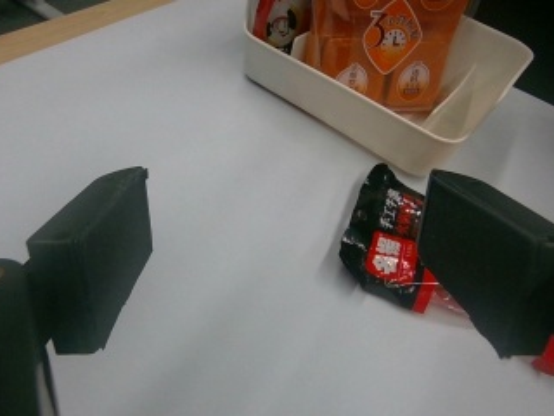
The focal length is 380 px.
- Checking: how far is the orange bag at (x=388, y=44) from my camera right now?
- ~13.0 in
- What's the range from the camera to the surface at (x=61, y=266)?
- ~2.6 in
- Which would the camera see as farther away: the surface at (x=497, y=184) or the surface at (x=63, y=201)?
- The surface at (x=497, y=184)
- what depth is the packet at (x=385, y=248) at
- ~10.7 in
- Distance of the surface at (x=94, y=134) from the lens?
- ~11.6 in
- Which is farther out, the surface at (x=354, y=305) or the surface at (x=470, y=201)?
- The surface at (x=354, y=305)
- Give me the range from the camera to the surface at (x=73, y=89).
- ~12.7 in
